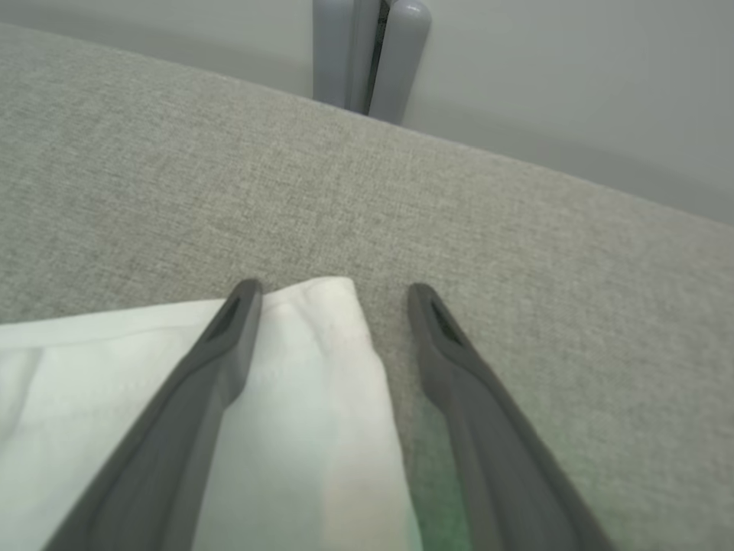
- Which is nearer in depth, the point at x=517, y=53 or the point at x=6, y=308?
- The point at x=6, y=308
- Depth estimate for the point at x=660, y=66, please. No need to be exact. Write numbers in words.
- Twelve inches
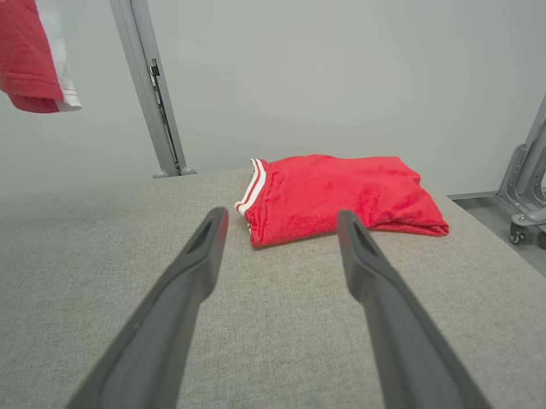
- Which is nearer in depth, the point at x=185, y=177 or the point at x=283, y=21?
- The point at x=185, y=177
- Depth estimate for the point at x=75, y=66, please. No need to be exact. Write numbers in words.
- Twenty-two inches
